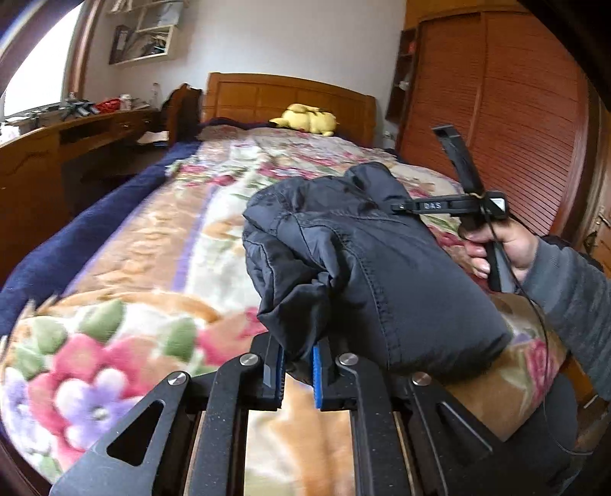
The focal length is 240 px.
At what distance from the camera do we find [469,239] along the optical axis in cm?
25.0

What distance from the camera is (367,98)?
68.56 inches

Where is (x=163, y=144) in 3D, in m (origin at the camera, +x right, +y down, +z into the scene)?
(-0.807, -0.666, 1.110)

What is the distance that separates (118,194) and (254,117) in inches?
59.39

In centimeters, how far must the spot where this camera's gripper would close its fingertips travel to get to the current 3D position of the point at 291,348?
3.8

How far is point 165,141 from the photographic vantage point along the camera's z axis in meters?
1.110

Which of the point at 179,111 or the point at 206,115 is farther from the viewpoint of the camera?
the point at 206,115

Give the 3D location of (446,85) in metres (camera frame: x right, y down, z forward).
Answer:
(1.000, -1.182, 1.071)

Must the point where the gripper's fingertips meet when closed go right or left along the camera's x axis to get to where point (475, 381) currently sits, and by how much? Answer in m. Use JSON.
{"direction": "right", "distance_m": 0.185}

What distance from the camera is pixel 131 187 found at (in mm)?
438

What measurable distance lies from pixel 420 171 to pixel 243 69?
155.2 cm

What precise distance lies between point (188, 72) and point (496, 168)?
222.7cm

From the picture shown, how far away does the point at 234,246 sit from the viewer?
328 millimetres

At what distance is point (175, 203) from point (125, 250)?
17.7 centimetres

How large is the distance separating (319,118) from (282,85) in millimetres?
461

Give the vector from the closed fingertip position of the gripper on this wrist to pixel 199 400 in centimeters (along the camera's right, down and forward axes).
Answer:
(-3.3, 1.2, -6.8)

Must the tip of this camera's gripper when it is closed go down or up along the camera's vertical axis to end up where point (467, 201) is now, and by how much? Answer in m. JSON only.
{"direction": "up", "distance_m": 0.098}

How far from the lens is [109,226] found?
12.06 inches

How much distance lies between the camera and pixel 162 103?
1.380 m

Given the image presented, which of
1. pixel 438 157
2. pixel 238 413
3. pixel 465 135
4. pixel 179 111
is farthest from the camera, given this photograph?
pixel 438 157

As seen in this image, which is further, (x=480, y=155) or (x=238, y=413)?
(x=480, y=155)

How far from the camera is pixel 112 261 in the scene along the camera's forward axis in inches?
9.82

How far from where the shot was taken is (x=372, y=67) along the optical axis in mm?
1589

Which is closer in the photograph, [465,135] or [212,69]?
[465,135]

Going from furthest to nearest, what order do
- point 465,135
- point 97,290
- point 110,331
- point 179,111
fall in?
1. point 465,135
2. point 179,111
3. point 97,290
4. point 110,331

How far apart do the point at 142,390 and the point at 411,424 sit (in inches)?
7.28

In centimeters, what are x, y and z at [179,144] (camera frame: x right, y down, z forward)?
(-58.8, -55.2, 95.3)
